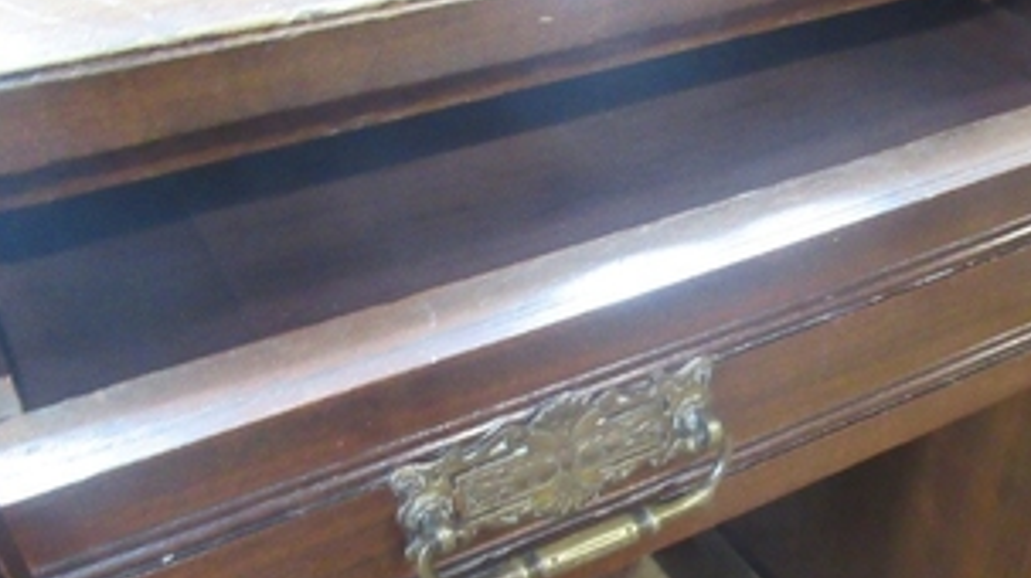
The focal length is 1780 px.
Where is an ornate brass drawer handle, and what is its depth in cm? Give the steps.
Position in the image: (559, 481)
Opposite edges: (406, 545), (712, 413)
Apparent span = √((712 - 406)² + (545 - 413)²) = 333 px
Physical span ≈ 11.5 cm
Distance = focal length · physical span / apparent span = 1780 · 11.5 / 333 = 61.5 cm
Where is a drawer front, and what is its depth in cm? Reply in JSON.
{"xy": [753, 348], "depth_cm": 63.8}
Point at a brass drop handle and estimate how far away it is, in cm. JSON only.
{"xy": [573, 542], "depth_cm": 63.5}
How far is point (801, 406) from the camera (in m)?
0.672
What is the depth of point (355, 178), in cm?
74.5
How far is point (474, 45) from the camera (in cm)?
59.2
